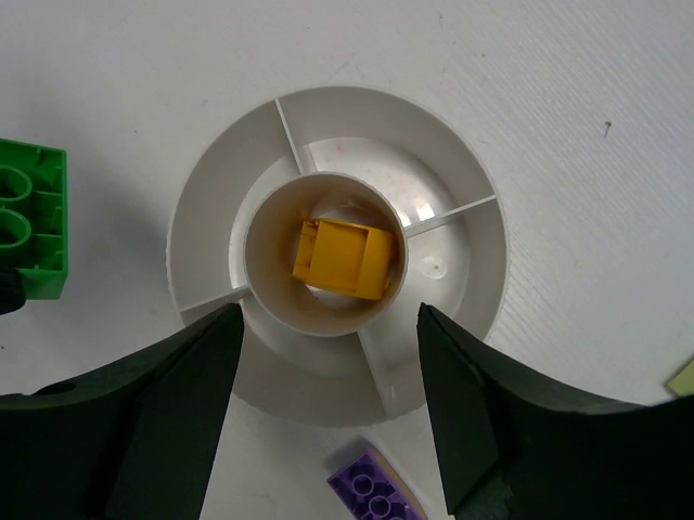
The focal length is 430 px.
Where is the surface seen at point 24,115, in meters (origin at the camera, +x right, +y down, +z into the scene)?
(-0.228, -0.107, 0.296)

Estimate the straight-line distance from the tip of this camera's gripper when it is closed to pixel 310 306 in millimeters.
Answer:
56

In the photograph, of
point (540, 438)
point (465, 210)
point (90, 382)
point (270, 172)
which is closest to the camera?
point (540, 438)

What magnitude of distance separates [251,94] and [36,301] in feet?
0.686

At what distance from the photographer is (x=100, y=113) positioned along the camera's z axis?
0.956 feet

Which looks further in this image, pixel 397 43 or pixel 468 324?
pixel 397 43

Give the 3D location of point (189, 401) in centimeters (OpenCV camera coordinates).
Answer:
(-3.8, 3.2, 10.1)

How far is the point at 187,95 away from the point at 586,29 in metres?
0.261

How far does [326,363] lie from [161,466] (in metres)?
0.180

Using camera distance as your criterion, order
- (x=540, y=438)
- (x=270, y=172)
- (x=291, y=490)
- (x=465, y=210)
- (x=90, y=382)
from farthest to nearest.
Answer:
(x=291, y=490), (x=270, y=172), (x=465, y=210), (x=90, y=382), (x=540, y=438)

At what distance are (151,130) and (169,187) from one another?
4.2 cm

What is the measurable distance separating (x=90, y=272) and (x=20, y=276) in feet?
0.630

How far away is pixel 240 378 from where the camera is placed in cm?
19.8

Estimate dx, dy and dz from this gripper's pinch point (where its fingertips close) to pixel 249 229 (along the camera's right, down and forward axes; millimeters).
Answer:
(-31, -31, 12)

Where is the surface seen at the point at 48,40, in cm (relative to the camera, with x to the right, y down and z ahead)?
(-21.0, -15.9, 29.5)

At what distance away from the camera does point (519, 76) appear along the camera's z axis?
0.872ft

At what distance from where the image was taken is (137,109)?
0.948 ft

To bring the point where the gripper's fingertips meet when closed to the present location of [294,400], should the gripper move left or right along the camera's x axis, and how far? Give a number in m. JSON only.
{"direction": "left", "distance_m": 0.019}

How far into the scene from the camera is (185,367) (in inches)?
3.87

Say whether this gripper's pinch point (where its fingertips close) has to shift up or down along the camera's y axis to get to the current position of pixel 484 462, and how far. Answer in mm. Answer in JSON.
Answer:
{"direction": "down", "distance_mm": 20}

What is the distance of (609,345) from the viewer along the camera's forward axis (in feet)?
0.858

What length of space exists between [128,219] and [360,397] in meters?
0.201

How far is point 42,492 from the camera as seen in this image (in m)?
0.057

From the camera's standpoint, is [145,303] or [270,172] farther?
[145,303]

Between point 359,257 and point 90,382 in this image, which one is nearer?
point 90,382

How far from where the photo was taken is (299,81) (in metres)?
0.279

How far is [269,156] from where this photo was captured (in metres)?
0.238
